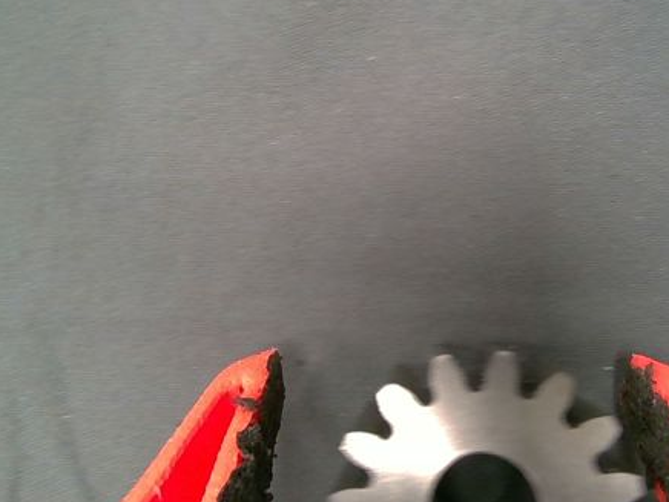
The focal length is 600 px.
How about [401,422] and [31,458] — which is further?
[31,458]

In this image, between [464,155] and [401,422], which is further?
[464,155]

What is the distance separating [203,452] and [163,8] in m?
0.089

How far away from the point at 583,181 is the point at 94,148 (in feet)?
0.309

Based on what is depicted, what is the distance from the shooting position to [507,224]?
4.22 inches

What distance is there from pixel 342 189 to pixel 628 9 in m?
0.064

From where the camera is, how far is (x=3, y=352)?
12.3 centimetres

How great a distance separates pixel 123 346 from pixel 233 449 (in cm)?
5.3

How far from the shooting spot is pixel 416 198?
0.110 meters

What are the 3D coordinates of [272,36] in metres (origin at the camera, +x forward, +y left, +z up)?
(0.117, 0.012, 0.042)

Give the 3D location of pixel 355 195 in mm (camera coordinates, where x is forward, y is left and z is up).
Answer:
(112, -4, 10)

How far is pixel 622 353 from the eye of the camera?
102 millimetres

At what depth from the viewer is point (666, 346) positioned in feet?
0.331

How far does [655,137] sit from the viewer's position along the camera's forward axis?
0.104 metres

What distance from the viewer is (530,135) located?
0.353 feet

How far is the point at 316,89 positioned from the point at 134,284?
0.167ft

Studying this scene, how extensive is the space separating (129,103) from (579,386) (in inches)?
3.95

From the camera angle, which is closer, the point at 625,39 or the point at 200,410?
the point at 200,410

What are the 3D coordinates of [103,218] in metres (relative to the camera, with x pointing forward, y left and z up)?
(0.121, 0.044, 0.006)

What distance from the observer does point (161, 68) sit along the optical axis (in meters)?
0.121

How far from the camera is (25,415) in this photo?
0.121 metres
